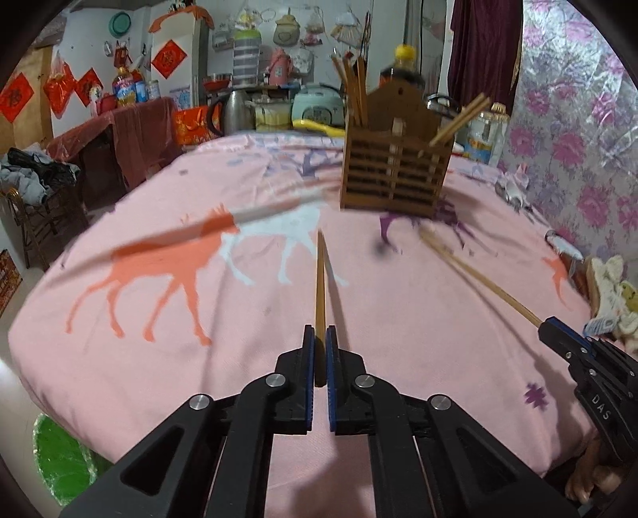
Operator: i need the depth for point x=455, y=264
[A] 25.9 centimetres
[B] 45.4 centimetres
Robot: A
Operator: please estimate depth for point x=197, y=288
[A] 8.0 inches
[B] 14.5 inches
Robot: A
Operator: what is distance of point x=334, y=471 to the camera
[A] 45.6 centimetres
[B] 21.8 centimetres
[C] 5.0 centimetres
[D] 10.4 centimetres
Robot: D
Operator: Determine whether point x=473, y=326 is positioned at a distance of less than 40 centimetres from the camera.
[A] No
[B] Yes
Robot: B
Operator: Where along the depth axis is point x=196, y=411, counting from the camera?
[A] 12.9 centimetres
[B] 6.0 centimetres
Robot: B
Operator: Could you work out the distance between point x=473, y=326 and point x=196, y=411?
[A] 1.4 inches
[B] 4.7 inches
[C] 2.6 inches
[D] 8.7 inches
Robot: D
